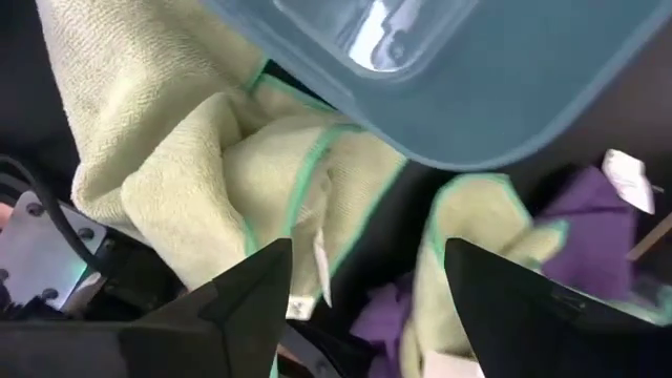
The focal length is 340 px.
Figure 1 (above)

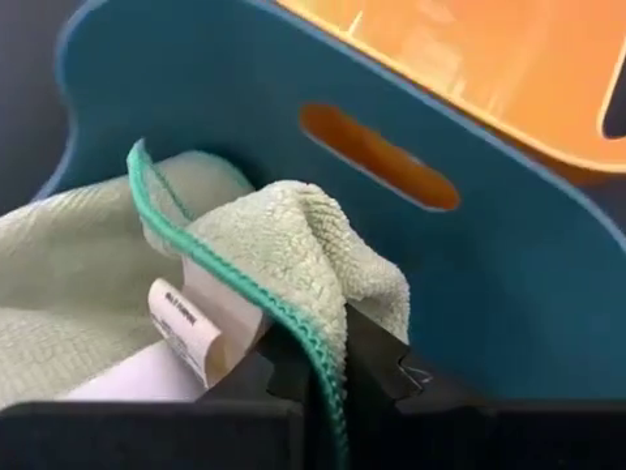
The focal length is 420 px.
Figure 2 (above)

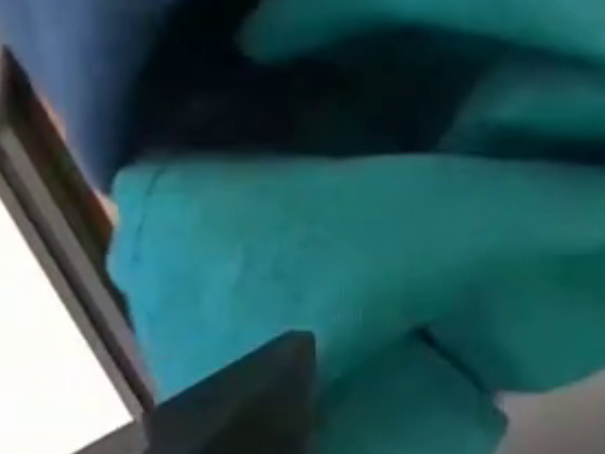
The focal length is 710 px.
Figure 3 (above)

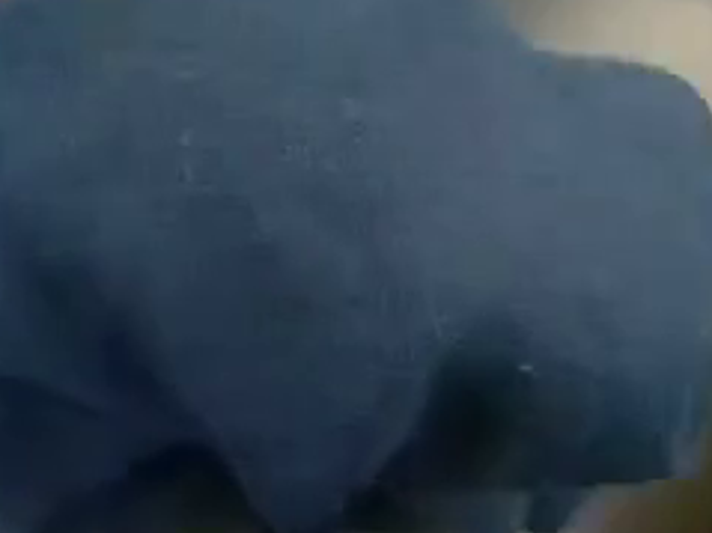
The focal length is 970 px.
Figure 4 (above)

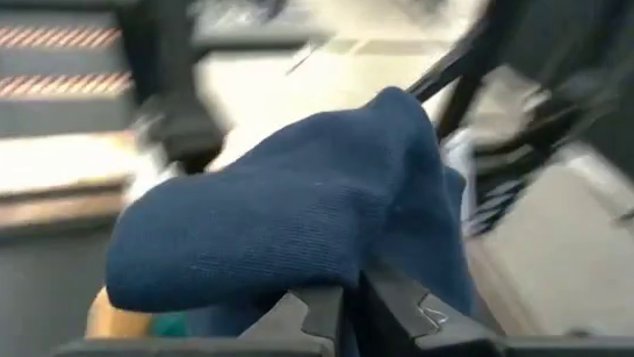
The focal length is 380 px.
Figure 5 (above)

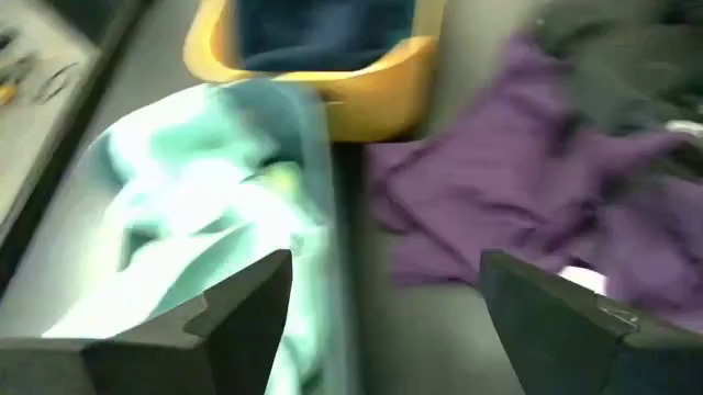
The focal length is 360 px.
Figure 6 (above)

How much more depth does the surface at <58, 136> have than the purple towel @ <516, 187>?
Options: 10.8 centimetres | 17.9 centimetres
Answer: 17.9 centimetres
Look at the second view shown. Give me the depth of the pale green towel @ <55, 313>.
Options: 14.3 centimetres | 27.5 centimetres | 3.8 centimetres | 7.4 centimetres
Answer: 14.3 centimetres
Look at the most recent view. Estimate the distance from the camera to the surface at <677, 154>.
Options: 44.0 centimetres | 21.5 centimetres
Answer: 21.5 centimetres
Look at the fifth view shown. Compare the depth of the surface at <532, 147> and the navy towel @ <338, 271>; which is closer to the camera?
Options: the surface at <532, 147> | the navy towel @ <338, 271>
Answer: the navy towel @ <338, 271>
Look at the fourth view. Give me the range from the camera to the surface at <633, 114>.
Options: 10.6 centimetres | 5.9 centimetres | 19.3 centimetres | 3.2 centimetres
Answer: 10.6 centimetres
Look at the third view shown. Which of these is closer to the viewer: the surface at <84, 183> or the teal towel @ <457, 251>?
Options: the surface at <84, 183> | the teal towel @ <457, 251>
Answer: the teal towel @ <457, 251>
